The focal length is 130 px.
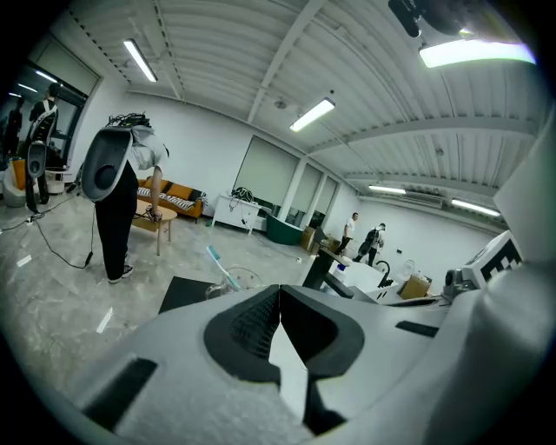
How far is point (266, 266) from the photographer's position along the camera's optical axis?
2.09 meters

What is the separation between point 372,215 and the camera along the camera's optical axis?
4.49 meters

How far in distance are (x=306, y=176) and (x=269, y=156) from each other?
4.389ft

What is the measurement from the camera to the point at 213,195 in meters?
3.21

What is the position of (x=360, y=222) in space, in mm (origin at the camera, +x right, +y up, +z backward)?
(3389, 10, -4916)

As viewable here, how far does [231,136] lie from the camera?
297.6 centimetres

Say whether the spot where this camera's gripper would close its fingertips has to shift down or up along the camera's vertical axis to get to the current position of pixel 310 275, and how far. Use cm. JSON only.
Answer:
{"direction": "down", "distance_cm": 11.1}

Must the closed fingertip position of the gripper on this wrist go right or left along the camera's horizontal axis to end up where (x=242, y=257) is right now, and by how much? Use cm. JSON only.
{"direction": "left", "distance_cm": 58.3}

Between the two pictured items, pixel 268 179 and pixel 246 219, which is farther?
pixel 268 179

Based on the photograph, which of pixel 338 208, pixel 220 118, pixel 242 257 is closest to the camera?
pixel 242 257

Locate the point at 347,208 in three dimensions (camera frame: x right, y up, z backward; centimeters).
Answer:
(273.6, 56.3, -484.5)

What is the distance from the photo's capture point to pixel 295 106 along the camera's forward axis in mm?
1814

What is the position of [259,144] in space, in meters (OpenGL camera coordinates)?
(-0.526, 2.174, -3.337)

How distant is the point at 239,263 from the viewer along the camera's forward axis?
6.057 ft

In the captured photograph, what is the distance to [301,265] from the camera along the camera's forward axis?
8.537 ft

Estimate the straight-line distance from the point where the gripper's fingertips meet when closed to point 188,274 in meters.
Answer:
1.55

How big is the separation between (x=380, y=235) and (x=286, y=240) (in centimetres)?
276.9

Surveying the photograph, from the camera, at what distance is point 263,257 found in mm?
2349

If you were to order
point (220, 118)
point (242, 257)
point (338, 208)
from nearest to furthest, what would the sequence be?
point (242, 257)
point (220, 118)
point (338, 208)

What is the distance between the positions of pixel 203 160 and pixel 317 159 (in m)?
3.29

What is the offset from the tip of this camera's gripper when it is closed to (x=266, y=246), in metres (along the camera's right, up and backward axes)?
(-0.281, -0.502, -2.863)

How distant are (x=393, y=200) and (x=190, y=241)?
18.593 feet

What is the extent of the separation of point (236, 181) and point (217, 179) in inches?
20.10

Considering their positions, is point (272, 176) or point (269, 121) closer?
point (269, 121)

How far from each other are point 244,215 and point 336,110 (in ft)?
9.34

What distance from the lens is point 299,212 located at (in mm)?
4390

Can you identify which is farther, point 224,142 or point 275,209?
point 275,209
